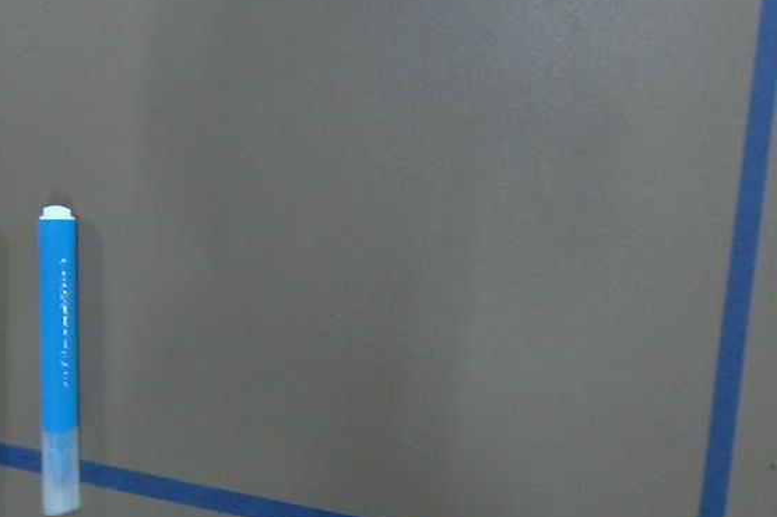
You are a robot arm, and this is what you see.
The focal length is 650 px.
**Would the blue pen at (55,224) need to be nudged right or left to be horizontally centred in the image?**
Right.

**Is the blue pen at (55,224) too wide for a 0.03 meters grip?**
No.

